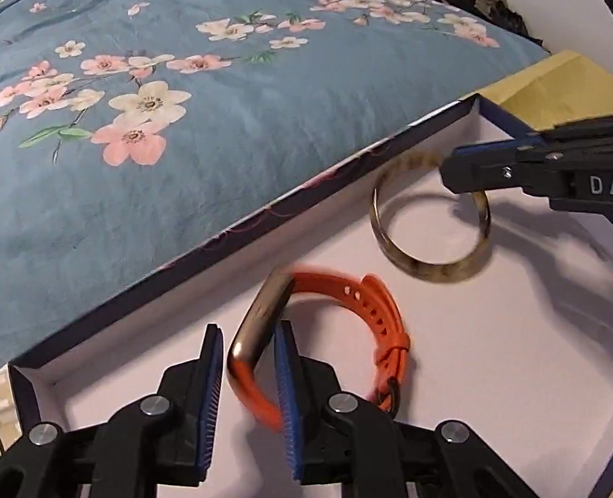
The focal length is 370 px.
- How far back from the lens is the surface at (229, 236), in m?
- 0.148 meters.
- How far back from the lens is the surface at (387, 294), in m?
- 0.149 meters.
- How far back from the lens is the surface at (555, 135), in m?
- 0.156 meters.
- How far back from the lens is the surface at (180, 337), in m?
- 0.148 meters.
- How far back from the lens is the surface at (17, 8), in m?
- 0.862 meters.
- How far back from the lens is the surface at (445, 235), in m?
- 0.180 meters.
